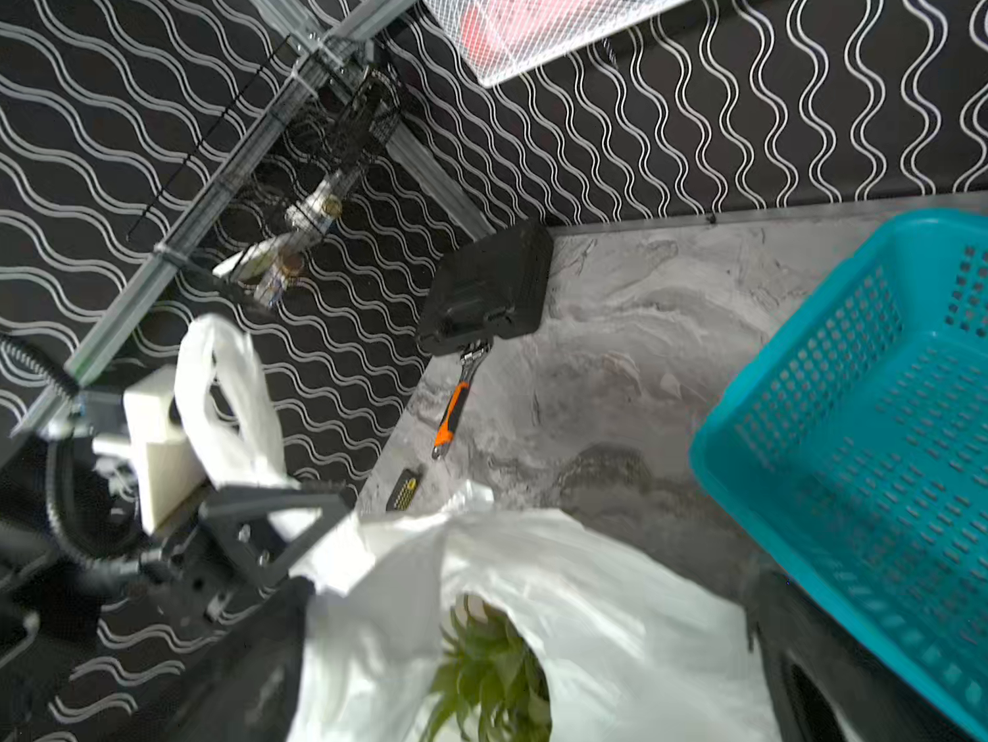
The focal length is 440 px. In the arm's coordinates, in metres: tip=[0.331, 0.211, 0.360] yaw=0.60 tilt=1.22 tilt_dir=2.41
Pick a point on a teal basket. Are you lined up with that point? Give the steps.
Teal basket: at (987, 477)
Spot straight below the gripper: (798, 702)
Error right in the picture ~ 0.169 m
Error up in the picture ~ 0.122 m
Picture right, in the arm's axes = (cos(yaw), sin(yaw)) = (cos(0.60), sin(0.60)) = (0.825, 0.565)
Picture up, in the arm's axes = (-sin(yaw), cos(yaw)) = (-0.565, 0.825)
Move = error right * picture right + error up * picture up = 0.169 * (0.825, 0.565) + 0.122 * (-0.565, 0.825) = (0.070, 0.196) m
Goal = tip + move = (0.331, 0.211) + (0.070, 0.196) = (0.401, 0.407) m
Length of the move = sqrt(0.070**2 + 0.196**2) = 0.208 m
Lined up (within 0.02 m)? 0.208 >= 0.02, so no
